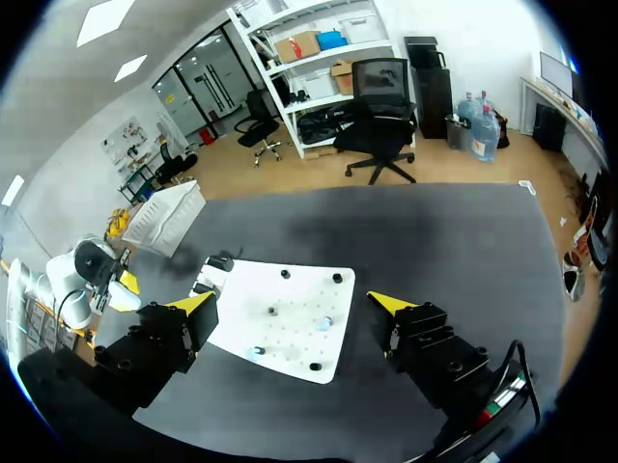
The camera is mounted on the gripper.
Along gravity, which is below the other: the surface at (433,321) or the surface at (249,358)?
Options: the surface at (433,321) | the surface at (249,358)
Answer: the surface at (249,358)
